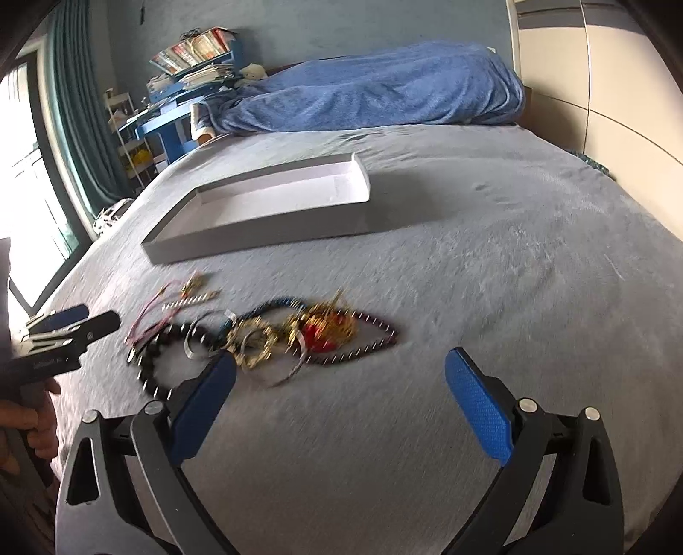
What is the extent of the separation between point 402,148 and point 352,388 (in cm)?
53.3

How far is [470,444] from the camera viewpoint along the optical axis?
107mm

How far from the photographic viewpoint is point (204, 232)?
26.0cm

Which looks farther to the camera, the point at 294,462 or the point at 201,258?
the point at 201,258

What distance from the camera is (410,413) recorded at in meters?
0.130

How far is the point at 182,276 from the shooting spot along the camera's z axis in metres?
0.266

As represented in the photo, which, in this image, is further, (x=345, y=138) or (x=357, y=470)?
(x=345, y=138)

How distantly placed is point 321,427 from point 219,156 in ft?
2.813

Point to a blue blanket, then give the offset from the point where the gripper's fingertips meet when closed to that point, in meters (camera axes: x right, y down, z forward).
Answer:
(375, 98), offset (0.138, -0.709, 0.670)

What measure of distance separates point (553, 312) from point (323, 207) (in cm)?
23.0

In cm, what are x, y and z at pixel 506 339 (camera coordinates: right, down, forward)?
(11.7, 4.1, 15.3)

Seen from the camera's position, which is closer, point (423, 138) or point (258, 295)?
point (258, 295)

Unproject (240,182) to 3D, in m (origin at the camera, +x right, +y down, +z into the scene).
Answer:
(-0.168, -0.168, 0.409)

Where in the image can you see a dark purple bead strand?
(376, 344)

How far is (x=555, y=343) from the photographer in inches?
5.45

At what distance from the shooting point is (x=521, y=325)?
158 mm

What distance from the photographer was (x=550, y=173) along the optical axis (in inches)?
14.49

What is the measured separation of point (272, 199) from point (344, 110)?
2.300 ft

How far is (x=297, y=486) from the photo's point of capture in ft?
0.344
